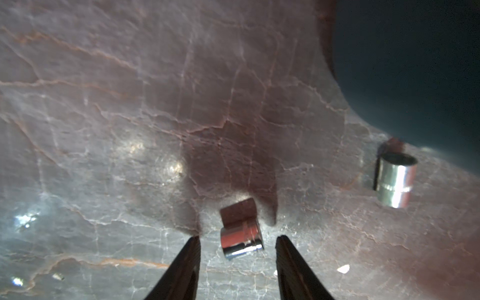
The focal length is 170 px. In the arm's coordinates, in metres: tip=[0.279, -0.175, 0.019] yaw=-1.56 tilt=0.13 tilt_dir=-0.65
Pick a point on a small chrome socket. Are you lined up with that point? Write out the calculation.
Small chrome socket: at (241, 235)
Going straight down, the gripper lands at: (238, 244)
Error right in the picture ≈ 0.002 m
Error up in the picture ≈ 0.008 m
Picture right, in the arm's axes = (cos(yaw), sin(yaw)) = (cos(-1.56), sin(-1.56)) = (0.011, -1.000)
Picture up, in the arm's axes = (-sin(yaw), cos(yaw)) = (1.000, 0.011)
Move = error right * picture right + error up * picture up = 0.002 * (0.011, -1.000) + 0.008 * (1.000, 0.011) = (0.008, -0.002) m
New position = tip + move = (0.279, -0.175) + (0.008, -0.002) = (0.287, -0.177) m
Length of the move = sqrt(0.008^2 + (-0.002)^2) = 0.008 m
Lined up (within 0.02 m)? 0.008 < 0.02, so yes
